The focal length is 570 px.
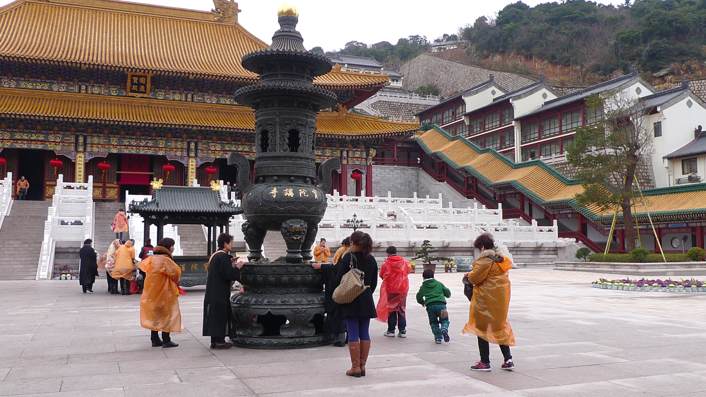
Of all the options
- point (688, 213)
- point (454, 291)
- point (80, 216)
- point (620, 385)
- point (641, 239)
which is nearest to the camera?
point (620, 385)

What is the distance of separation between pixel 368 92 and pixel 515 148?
16.1m

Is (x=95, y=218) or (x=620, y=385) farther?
(x=95, y=218)

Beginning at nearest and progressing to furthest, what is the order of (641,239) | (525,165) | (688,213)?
(688,213)
(641,239)
(525,165)

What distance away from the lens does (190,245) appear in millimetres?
19281

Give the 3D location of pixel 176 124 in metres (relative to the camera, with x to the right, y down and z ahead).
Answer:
(-8.03, -3.37, 25.98)

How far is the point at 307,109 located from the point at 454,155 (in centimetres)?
3204

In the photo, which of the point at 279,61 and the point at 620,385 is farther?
the point at 279,61

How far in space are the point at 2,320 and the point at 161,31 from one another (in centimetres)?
2535

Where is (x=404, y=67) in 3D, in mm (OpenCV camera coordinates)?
(6928, -17463, 76500)

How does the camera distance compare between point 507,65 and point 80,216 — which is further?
point 507,65

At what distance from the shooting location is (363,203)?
78.9 feet

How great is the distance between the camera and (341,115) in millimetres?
30922

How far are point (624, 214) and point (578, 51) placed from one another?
156 ft

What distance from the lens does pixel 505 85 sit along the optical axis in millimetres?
58469

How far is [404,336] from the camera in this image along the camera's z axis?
23.6ft

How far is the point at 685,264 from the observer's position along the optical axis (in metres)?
19.5

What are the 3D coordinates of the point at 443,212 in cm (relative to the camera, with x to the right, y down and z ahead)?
(413, 62, 2616)

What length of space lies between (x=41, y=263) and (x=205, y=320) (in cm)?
1272

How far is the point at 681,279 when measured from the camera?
56.0ft

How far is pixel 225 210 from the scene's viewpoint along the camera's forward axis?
46.9 ft

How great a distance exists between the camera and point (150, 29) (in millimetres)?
30672

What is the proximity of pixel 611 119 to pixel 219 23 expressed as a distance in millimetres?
21485
